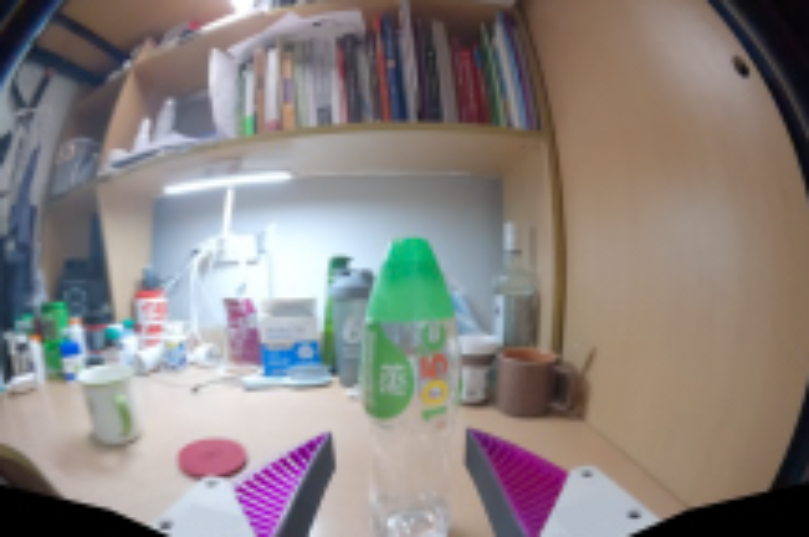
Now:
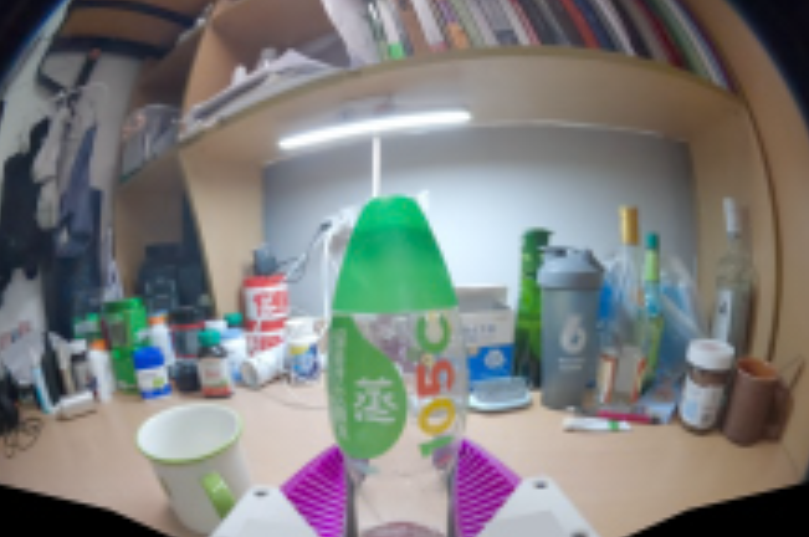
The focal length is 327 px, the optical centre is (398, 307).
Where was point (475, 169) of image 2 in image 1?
[311, 207]
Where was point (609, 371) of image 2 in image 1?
hidden
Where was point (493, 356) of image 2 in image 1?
[305, 349]
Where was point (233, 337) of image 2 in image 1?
[127, 336]
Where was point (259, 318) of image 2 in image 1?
[145, 322]
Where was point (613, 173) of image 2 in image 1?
[425, 208]
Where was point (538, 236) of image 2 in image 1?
[338, 261]
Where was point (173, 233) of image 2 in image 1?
[84, 250]
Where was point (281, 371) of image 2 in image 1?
[160, 361]
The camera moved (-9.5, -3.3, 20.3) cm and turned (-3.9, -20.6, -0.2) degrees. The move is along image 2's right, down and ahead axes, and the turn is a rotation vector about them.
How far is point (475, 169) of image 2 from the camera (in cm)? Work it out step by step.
Match in image 1: (311, 207)
Lens distortion: too large to triangulate
Depth ≈ 64.1 cm
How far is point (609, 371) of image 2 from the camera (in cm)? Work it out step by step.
Match in image 1: hidden, so can't triangulate
Depth ≈ 35.3 cm
